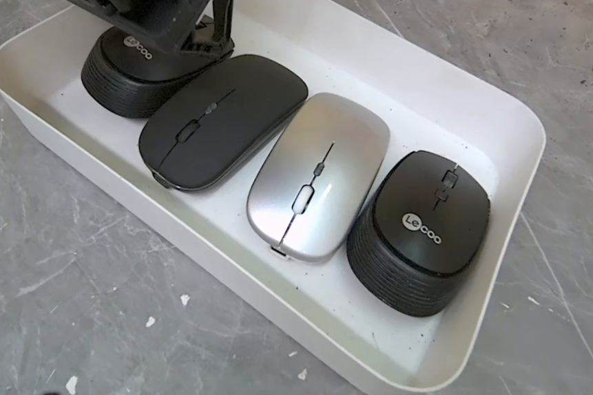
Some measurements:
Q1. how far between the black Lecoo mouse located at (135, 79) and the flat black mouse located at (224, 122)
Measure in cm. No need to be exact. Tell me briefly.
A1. Around 6 centimeters.

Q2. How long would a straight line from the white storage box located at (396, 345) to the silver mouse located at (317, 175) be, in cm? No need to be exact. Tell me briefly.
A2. ~9 centimeters

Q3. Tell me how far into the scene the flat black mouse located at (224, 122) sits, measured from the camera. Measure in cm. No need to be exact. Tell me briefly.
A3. 27 centimeters.

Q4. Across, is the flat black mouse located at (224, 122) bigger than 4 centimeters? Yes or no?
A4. yes

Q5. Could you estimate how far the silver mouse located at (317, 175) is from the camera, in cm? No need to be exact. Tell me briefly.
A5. Close to 25 centimeters.

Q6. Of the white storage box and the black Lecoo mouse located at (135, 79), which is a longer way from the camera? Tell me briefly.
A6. the black Lecoo mouse

